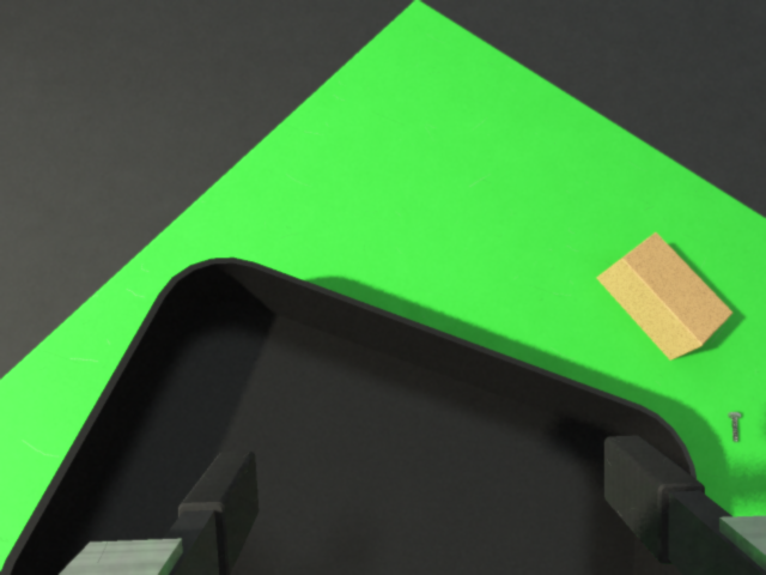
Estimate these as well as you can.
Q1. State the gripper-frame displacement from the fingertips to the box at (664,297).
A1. Right 17.4cm; up 2.4cm; forward 21.0cm

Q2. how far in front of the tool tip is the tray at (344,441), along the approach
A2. 13.4cm

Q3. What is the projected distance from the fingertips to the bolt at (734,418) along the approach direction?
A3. 20.3cm

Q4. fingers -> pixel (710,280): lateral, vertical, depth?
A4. Right 24.2cm; up 3.0cm; forward 27.1cm

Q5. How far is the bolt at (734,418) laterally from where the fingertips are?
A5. Right 22.0cm

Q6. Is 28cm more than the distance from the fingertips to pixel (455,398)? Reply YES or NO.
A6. YES

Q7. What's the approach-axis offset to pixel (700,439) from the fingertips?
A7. 19.4cm

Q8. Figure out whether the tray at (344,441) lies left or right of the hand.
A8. Left

